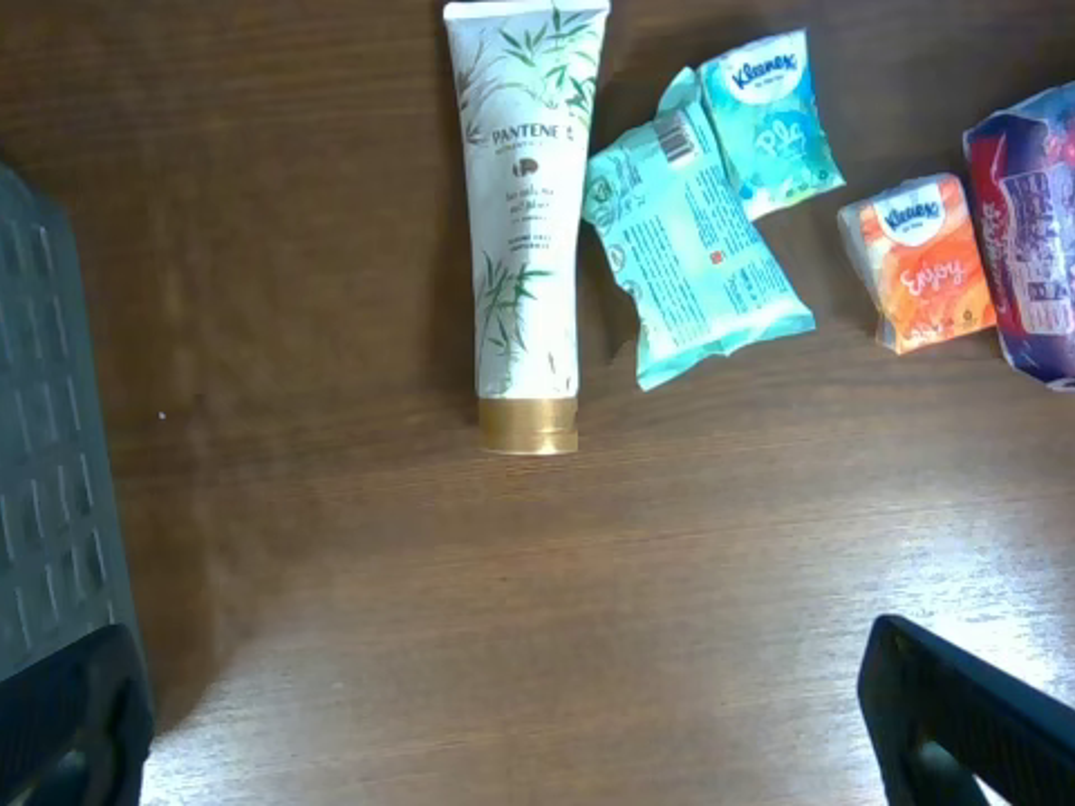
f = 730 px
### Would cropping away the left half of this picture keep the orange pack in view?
Yes.

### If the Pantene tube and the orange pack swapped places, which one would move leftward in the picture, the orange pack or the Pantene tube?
The orange pack.

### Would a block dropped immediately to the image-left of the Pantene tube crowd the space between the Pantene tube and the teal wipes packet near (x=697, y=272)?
No.

